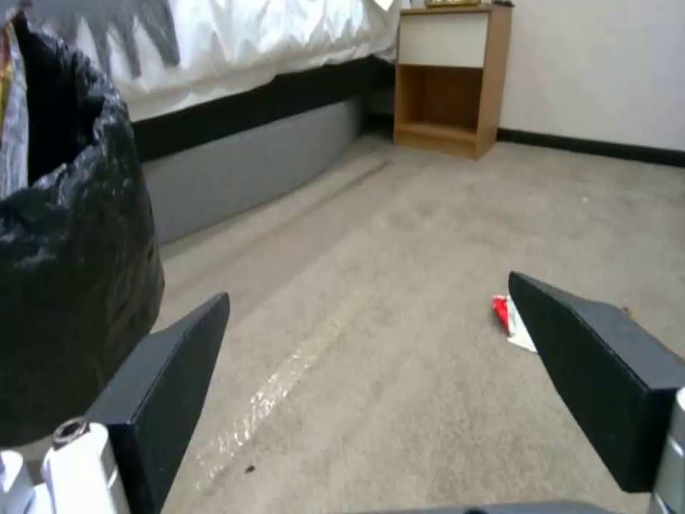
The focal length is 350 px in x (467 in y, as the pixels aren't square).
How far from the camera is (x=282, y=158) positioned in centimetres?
114.5

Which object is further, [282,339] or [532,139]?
[532,139]

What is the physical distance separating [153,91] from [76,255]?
578mm

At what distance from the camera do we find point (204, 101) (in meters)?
0.857

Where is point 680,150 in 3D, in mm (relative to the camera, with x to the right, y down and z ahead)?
(1287, -290, 1321)

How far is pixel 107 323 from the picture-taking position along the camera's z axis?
29.8 cm

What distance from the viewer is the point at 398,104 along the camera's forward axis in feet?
5.260

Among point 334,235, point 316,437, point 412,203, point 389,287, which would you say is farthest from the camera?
point 412,203

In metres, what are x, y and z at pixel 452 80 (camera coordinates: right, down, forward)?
(0.536, -0.627, 1.701)

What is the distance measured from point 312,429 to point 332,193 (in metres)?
0.787

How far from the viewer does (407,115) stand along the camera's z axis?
5.501ft

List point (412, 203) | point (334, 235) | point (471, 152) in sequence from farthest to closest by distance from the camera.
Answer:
point (471, 152)
point (412, 203)
point (334, 235)

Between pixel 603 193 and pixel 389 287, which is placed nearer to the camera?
pixel 389 287

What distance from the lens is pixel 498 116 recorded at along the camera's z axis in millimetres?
1631

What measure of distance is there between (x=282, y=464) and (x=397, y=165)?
1.121 metres

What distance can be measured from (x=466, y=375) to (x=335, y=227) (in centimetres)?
52.7

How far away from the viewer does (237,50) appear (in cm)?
88.1

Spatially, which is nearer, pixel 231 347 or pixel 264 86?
pixel 231 347

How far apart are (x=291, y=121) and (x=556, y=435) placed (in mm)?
968

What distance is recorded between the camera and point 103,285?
0.287 meters

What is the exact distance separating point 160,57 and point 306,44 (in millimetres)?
470

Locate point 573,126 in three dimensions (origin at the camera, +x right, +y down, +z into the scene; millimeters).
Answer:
(997, -405, 1497)

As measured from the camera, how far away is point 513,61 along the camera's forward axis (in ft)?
5.135
